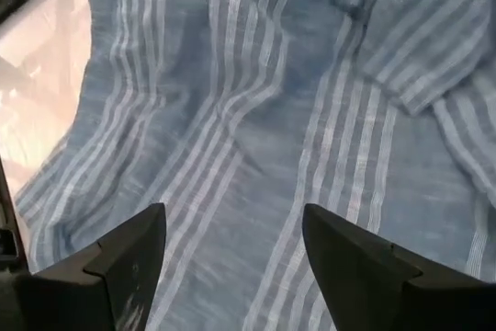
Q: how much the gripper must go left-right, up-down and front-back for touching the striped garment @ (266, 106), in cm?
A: right by 4.9, up by 0.9, forward by 20.3
